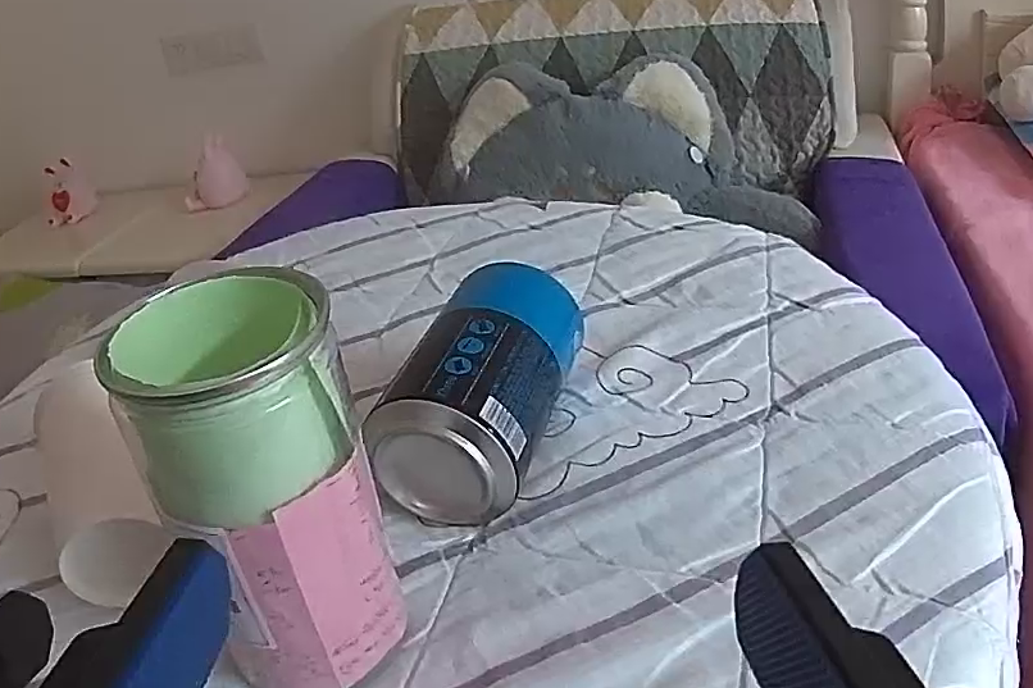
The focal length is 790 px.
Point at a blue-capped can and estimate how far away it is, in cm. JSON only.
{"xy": [462, 415], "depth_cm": 28.3}
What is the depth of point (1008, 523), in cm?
26.8
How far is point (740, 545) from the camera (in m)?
0.273
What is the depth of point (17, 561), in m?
0.315
